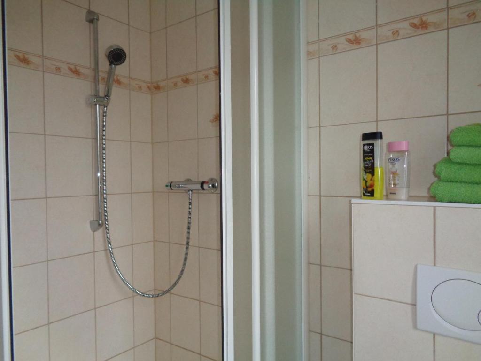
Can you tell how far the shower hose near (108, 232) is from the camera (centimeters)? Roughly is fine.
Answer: Somewhere near 158 centimeters.
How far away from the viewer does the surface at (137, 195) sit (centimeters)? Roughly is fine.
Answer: Maybe 175 centimeters.
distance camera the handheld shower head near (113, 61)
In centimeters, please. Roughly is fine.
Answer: I'd estimate 156 centimeters.
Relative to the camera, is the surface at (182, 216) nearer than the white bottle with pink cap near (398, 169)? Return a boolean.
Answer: false
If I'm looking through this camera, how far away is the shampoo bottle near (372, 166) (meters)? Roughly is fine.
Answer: 1.15 meters, roughly.
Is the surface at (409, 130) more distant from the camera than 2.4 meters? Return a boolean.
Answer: false
